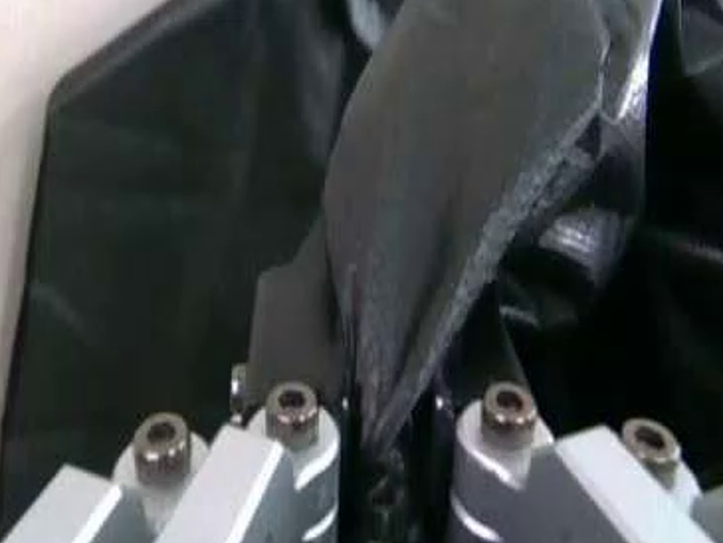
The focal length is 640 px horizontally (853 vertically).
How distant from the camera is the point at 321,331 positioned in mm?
108

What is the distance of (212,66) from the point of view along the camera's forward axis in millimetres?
306

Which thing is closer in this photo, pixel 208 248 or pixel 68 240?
pixel 68 240

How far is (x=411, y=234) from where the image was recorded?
0.11 meters

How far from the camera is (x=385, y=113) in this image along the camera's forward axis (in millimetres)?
118

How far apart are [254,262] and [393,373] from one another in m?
0.27

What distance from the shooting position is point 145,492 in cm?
8.5

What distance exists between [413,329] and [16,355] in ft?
0.83

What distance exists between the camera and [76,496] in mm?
75

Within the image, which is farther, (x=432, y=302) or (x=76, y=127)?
(x=76, y=127)

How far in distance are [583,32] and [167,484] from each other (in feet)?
0.29

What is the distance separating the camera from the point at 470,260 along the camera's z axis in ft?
0.33

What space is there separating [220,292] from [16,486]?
0.13 metres

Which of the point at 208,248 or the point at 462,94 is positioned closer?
the point at 462,94

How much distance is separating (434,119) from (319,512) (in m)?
0.05

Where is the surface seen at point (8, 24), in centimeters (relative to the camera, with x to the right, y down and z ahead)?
(-14.8, -7.7, 25.5)

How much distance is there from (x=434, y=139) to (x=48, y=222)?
225 mm

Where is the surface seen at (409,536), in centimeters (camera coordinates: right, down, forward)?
(0.7, 3.1, 10.1)

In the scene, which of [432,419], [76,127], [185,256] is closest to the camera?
[432,419]

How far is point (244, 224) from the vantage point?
0.35m

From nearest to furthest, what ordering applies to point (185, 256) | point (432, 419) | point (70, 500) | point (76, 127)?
point (70, 500) → point (432, 419) → point (76, 127) → point (185, 256)

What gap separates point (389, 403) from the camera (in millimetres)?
98

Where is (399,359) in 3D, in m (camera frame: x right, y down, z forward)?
(0.006, 0.010, 0.100)
